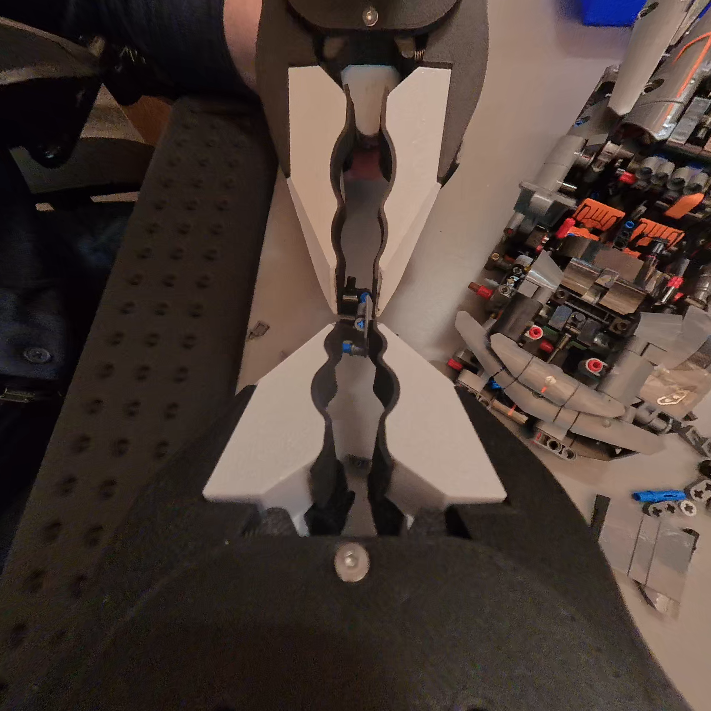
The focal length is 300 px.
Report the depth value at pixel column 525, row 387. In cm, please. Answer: That's 15.6 centimeters.
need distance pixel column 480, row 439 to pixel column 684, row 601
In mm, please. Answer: It's about 182 millimeters.
